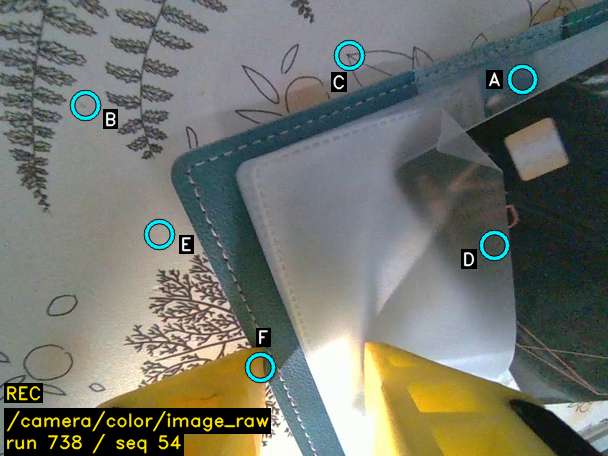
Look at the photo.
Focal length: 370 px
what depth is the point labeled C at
Approximately 85 mm.

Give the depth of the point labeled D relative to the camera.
Approximately 93 mm.

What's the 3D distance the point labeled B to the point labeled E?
Approximately 29 mm.

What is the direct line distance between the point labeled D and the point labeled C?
Approximately 58 mm.

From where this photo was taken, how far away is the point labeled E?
Approximately 81 mm.

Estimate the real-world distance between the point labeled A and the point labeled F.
Approximately 92 mm.

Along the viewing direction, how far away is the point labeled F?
Approximately 85 mm.

